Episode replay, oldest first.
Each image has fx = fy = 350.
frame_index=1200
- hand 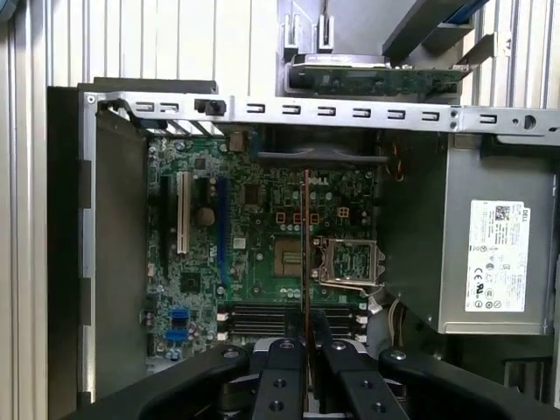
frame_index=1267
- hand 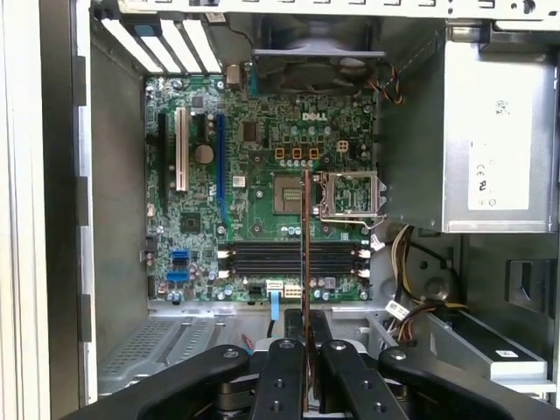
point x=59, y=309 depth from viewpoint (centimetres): 22
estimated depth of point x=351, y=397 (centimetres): 8
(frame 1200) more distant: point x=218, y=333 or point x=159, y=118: point x=218, y=333
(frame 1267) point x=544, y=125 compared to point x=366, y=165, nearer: point x=544, y=125
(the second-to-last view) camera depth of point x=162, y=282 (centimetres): 38
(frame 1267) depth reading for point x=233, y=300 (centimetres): 38
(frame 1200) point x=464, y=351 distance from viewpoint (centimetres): 38
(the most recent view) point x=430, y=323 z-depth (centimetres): 33
